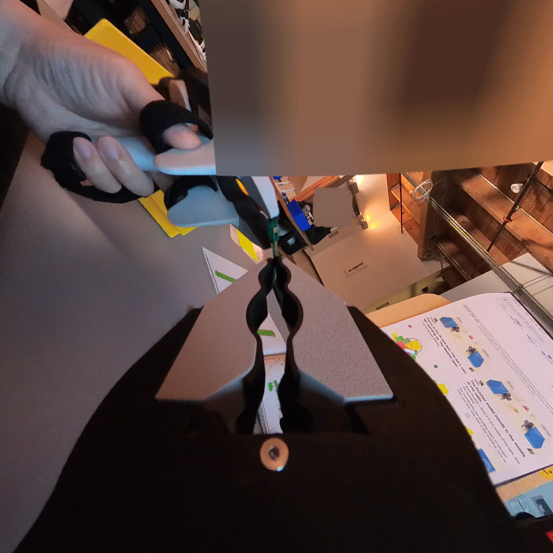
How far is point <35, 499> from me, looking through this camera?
approx. 11.8 cm

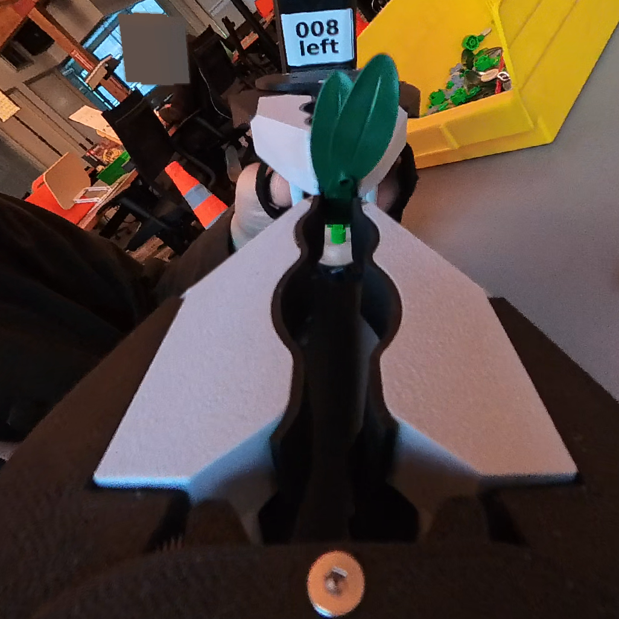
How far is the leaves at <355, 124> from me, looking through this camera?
approx. 12.3 cm

